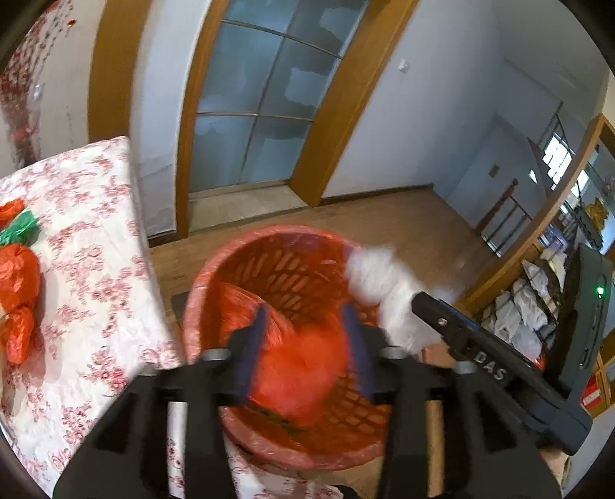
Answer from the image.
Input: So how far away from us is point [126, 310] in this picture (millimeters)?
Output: Approx. 151 millimeters
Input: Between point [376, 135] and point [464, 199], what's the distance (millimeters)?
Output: Approx. 3408 millimeters
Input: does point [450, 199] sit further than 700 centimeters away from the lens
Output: No
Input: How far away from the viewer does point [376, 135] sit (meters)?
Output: Approx. 1.562 meters
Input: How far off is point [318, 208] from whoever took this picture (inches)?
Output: Approx. 70.6 inches
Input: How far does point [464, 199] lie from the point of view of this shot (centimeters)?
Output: Approx. 381.7 centimeters
